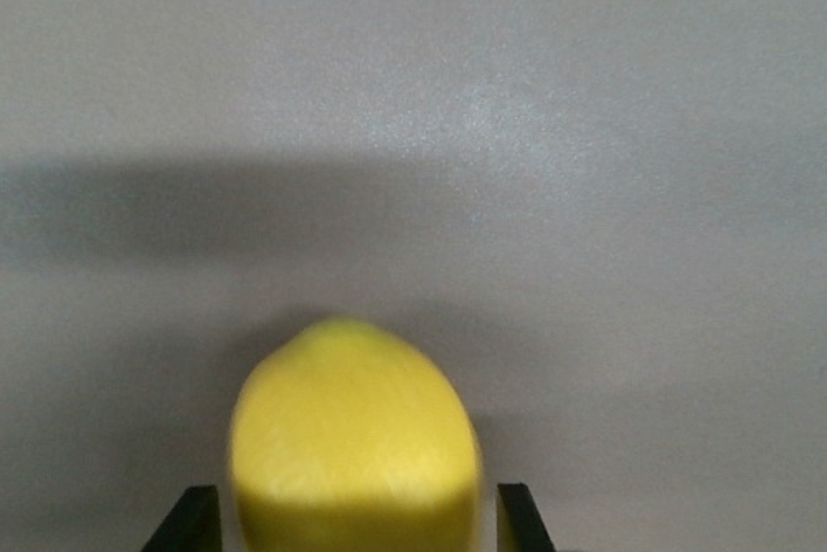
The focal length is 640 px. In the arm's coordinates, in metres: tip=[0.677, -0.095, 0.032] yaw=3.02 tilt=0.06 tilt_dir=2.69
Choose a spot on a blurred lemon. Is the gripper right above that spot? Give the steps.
Blurred lemon: pixel (354, 480)
Spot straight below the gripper: (358, 506)
Gap right in the picture ≈ 0.000 m
Gap up in the picture ≈ 0.020 m
Picture right, in the arm's axes = (cos(yaw), sin(yaw)) = (cos(3.02), sin(3.02)) = (-0.993, 0.121)
Picture up, in the arm's axes = (-sin(yaw), cos(yaw)) = (-0.121, -0.993)
Move = gap right · picture right + gap up · picture up = 0.000 · (-0.993, 0.121) + 0.020 · (-0.121, -0.993) = (-0.002, -0.020) m
Target = tip + move = (0.677, -0.095) + (-0.002, -0.020) = (0.675, -0.115) m
Distance to move = √((-0.002)² + (-0.020)²) = 0.02010 m
Lined up (within 0.02 m)? 0.02010 ≥ 0.02, so no
